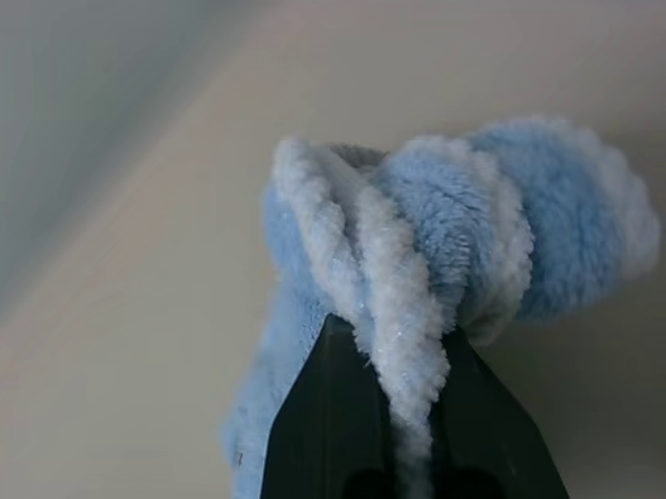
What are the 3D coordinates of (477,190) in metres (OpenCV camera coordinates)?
(0.023, -0.009, 0.079)

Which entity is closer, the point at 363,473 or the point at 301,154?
the point at 363,473

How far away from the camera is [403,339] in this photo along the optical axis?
66 millimetres

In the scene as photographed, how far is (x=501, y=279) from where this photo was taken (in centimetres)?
7.8

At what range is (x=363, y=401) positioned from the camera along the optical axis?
6.4 centimetres

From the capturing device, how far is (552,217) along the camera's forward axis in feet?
0.27

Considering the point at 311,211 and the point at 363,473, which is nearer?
the point at 363,473

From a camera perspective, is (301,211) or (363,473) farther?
(301,211)

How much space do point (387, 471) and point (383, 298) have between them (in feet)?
0.07

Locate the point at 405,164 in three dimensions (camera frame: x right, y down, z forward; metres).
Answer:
(0.013, -0.015, 0.088)

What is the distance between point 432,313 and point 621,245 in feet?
0.13

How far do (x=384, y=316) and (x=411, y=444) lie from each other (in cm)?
1.7

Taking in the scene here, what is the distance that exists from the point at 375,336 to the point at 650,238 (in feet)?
0.18

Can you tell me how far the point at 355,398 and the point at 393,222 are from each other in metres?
0.03

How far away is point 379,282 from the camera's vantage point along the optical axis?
2.75 inches

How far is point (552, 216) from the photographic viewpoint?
8.3 centimetres

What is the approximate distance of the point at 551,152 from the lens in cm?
8.8

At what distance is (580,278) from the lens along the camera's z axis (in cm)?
8.4

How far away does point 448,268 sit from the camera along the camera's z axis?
74 millimetres

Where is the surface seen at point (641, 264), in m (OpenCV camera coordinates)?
(0.054, 0.003, 0.087)
